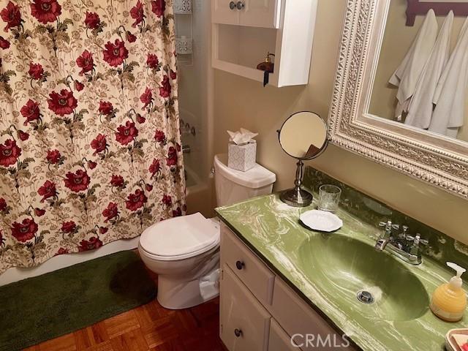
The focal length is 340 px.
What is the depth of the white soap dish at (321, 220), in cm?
130.1
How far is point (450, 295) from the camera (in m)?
0.905
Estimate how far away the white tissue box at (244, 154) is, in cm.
175.5
